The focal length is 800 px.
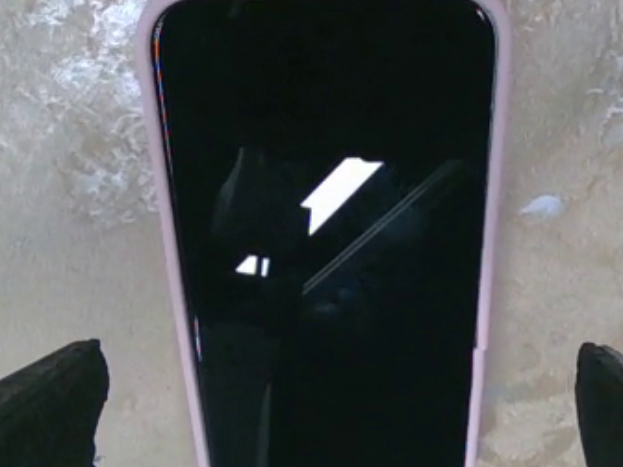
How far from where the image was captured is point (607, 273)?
0.644 feet

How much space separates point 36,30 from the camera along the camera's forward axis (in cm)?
17.3

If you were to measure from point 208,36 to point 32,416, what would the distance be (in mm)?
80

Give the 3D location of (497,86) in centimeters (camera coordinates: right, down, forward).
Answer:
(4.0, -3.1, 16.6)

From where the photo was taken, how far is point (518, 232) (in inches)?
7.55

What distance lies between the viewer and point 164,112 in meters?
0.171

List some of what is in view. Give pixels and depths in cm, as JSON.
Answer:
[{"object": "phone", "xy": [323, 245], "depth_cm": 18.7}]

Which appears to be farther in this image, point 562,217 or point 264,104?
point 562,217

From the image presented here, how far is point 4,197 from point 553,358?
14.5 cm

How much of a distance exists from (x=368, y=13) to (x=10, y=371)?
0.137 meters

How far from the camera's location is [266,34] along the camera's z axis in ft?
0.525

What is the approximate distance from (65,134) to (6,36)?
2.4 cm

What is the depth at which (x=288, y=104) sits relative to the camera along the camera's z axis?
0.552 feet

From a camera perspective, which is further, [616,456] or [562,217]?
[562,217]

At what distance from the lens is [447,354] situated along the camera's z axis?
20.0cm

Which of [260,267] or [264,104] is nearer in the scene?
[264,104]

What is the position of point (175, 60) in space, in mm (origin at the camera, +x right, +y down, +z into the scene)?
(-27, -35, 164)

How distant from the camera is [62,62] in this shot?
0.177 m
